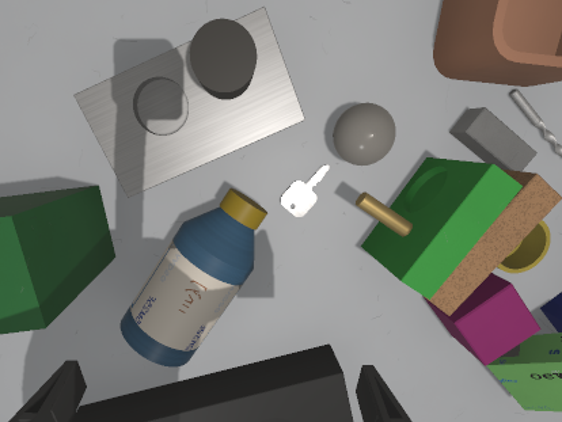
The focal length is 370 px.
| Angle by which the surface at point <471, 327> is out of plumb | 90 deg |
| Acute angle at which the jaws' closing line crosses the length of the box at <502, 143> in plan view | 34 deg |
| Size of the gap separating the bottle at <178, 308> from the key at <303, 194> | 21 millimetres |
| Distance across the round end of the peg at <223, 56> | 34 millimetres |
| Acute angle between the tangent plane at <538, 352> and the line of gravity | 0 deg |
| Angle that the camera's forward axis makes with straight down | 13 deg |
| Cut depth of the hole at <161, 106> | 11 millimetres |
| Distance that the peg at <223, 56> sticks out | 39 millimetres |
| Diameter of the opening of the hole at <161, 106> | 34 millimetres |
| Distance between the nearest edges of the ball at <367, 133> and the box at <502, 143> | 49 millimetres |
